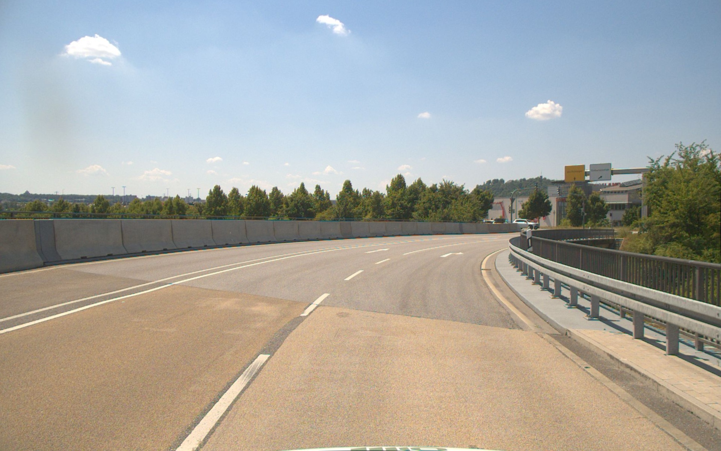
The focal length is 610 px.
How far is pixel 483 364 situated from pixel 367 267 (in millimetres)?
13339

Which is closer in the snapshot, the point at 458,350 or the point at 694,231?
the point at 458,350

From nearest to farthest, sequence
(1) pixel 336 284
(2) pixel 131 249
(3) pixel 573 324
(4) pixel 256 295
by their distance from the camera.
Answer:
(3) pixel 573 324, (4) pixel 256 295, (1) pixel 336 284, (2) pixel 131 249

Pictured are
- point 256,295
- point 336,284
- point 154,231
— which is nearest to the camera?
point 256,295

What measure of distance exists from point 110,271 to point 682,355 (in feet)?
43.9

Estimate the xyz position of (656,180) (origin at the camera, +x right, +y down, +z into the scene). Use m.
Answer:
(27.29, -3.73, 56.92)

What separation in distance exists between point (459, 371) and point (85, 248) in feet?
49.9

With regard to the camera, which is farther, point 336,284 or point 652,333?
point 336,284

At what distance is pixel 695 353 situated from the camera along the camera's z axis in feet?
23.0

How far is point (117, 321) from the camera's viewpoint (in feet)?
28.9

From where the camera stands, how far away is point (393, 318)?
9.92 meters

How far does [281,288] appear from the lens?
13.5 m

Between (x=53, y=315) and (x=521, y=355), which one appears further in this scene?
(x=53, y=315)

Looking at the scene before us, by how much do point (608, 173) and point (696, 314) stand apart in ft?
240

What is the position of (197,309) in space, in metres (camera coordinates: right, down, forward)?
(-2.83, 1.39, 10.16)

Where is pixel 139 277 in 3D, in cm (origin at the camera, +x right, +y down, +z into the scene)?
(-542, 128, 1448)

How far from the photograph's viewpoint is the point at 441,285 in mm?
15187

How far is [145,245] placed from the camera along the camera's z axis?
21775 millimetres

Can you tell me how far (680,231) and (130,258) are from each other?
53056 mm

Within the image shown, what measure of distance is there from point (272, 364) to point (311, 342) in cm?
133

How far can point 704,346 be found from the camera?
707 centimetres

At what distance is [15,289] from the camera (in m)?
11.9

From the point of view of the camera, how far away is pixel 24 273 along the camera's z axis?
14.5 metres
